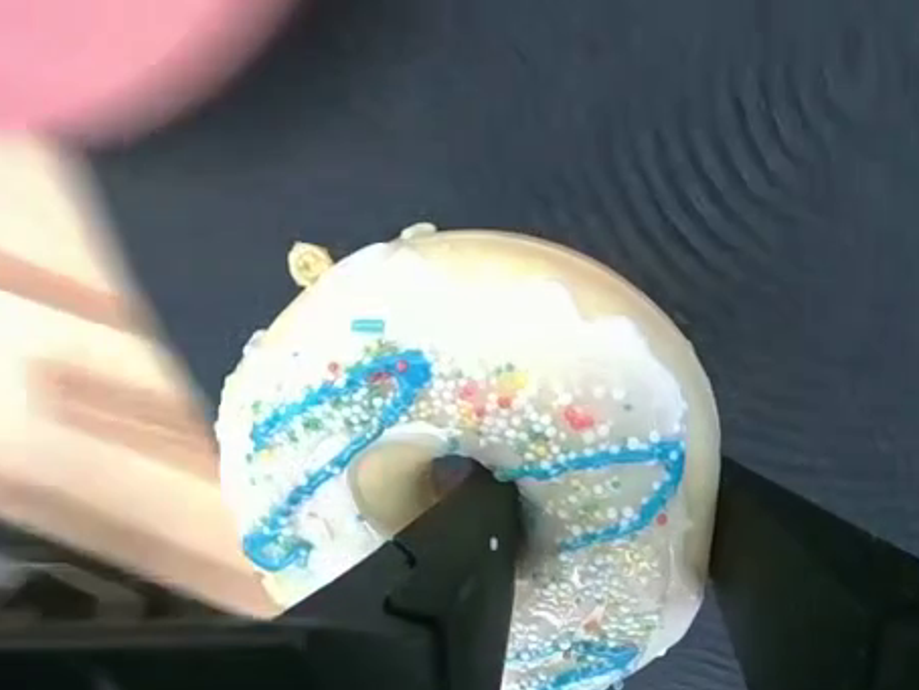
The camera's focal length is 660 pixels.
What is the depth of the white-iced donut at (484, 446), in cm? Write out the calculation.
Physical size ≈ 7.3 cm
Edges: (248, 346), (707, 554)
Size in pixels = sqrt((707 - 248)^2 + (554 - 346)^2) = 504 px
Depth = focal length * physical size / size in pixels = 660 * 7.3 / 504 = 9.6 cm
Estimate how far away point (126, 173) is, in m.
0.168
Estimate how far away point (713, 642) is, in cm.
17.8
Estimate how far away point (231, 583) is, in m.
0.224
